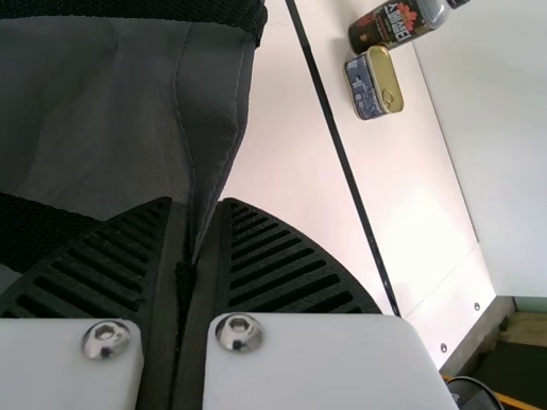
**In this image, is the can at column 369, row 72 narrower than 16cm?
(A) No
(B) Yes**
B

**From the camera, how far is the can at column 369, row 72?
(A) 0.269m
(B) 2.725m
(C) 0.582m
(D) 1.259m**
C

